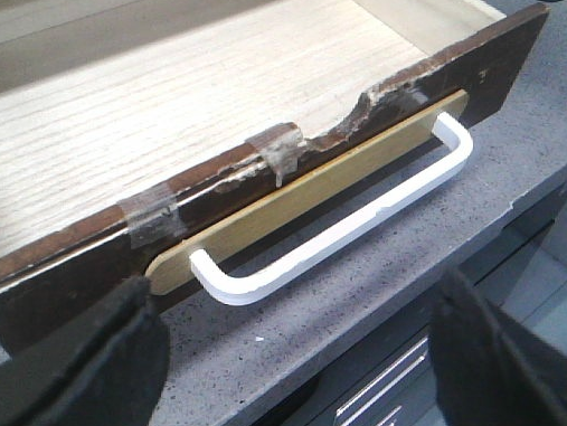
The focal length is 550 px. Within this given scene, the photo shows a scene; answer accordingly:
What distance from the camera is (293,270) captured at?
0.237m

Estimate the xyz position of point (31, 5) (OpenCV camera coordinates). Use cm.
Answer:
(-16.3, -13.5, 35.9)

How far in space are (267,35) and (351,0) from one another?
7.9 centimetres

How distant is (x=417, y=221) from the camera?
0.440 metres

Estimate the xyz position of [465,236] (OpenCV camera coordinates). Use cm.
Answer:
(14.4, 1.9, 43.1)

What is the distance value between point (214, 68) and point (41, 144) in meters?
0.116

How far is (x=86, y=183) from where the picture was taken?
0.300 meters

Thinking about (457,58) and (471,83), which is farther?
(471,83)

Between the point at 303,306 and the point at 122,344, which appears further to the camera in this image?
the point at 303,306

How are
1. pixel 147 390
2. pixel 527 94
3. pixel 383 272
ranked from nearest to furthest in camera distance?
pixel 147 390
pixel 383 272
pixel 527 94

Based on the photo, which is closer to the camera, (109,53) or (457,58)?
(457,58)

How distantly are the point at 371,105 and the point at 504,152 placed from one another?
0.284 metres

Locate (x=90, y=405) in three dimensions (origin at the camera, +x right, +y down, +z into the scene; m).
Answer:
(-0.028, 0.028, 0.083)

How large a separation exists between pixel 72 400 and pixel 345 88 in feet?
1.002

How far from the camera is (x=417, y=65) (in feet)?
0.877

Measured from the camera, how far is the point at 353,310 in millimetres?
390

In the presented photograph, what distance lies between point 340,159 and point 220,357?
0.174m

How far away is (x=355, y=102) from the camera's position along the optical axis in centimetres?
34.7

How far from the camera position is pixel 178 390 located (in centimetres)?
35.3

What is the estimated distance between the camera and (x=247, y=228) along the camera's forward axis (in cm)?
25.0

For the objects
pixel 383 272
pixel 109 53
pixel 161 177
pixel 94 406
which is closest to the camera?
pixel 94 406

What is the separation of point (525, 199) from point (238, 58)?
27.2 centimetres

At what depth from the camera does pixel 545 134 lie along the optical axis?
505 millimetres
